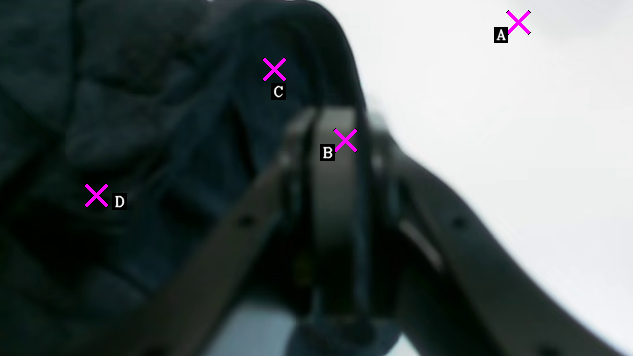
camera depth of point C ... 20 cm.
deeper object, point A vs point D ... Point A.
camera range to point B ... 10 cm.
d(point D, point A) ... 21 cm.
